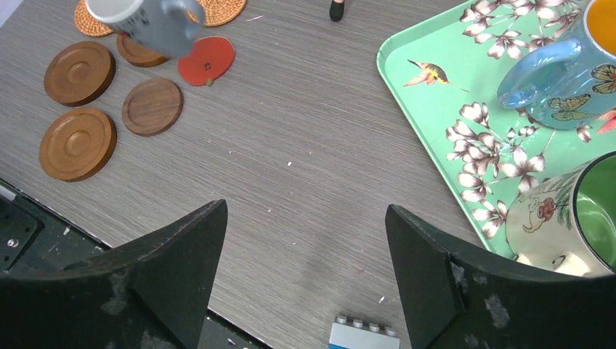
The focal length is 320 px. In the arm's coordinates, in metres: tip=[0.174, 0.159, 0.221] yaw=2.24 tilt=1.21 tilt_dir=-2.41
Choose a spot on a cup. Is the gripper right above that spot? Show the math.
Cup: pixel (558, 83)
Spot straight below the gripper: (336, 251)
Offset right in the picture ≈ 0.219 m
Offset up in the picture ≈ 0.145 m
Picture right, in the arm's axes = (cos(yaw), sin(yaw)) = (cos(2.24), sin(2.24)) = (-0.620, 0.784)
Picture up, in the arm's axes = (-sin(yaw), cos(yaw)) = (-0.784, -0.620)
Move = offset right × picture right + offset up × picture up = 0.219 × (-0.620, 0.784) + 0.145 × (-0.784, -0.620) = (-0.249, 0.082) m
Target = tip + move = (0.174, 0.159) + (-0.249, 0.082) = (-0.075, 0.241) m
Length of the move = √((-0.249)² + 0.082²) = 0.262 m
Lined up (within 0.02 m)? 0.262 ≥ 0.02, so no
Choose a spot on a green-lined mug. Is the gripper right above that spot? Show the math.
Green-lined mug: pixel (561, 216)
Spot straight below the gripper: (336, 251)
Offset right in the picture ≈ 0.179 m
Offset up in the picture ≈ 0.015 m
Picture right, in the arm's axes = (cos(yaw), sin(yaw)) = (cos(2.24), sin(2.24)) = (-0.620, 0.784)
Picture up, in the arm's axes = (-sin(yaw), cos(yaw)) = (-0.784, -0.620)
Move = offset right × picture right + offset up × picture up = 0.179 × (-0.620, 0.784) + 0.015 × (-0.784, -0.620) = (-0.123, 0.131) m
Target = tip + move = (0.174, 0.159) + (-0.123, 0.131) = (0.051, 0.290) m
Length of the move = √((-0.123)² + 0.131²) = 0.180 m
Lined up (within 0.02 m)? 0.180 ≥ 0.02, so no
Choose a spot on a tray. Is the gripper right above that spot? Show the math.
Tray: pixel (497, 153)
Spot straight below the gripper: (336, 251)
Offset right in the picture ≈ 0.185 m
Offset up in the picture ≈ 0.107 m
Picture right, in the arm's axes = (cos(yaw), sin(yaw)) = (cos(2.24), sin(2.24)) = (-0.620, 0.784)
Picture up, in the arm's axes = (-sin(yaw), cos(yaw)) = (-0.784, -0.620)
Move = offset right × picture right + offset up × picture up = 0.185 × (-0.620, 0.784) + 0.107 × (-0.784, -0.620) = (-0.199, 0.079) m
Target = tip + move = (0.174, 0.159) + (-0.199, 0.079) = (-0.025, 0.238) m
Length of the move = √((-0.199)² + 0.079²) = 0.214 m
Lined up (within 0.02 m)? 0.214 ≥ 0.02, so no
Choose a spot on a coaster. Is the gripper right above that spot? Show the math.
Coaster: pixel (78, 143)
Spot straight below the gripper: (336, 251)
Offset right in the picture ≈ -0.357 m
Offset up in the picture ≈ 0.150 m
Picture right, in the arm's axes = (cos(yaw), sin(yaw)) = (cos(2.24), sin(2.24)) = (-0.620, 0.784)
Picture up, in the arm's axes = (-sin(yaw), cos(yaw)) = (-0.784, -0.620)
Move = offset right × picture right + offset up × picture up = -0.357 × (-0.620, 0.784) + 0.150 × (-0.784, -0.620) = (0.104, -0.373) m
Target = tip + move = (0.174, 0.159) + (0.104, -0.373) = (0.278, -0.214) m
Length of the move = √(0.104² + (-0.373)²) = 0.387 m
Lined up (within 0.02 m)? 0.387 ≥ 0.02, so no
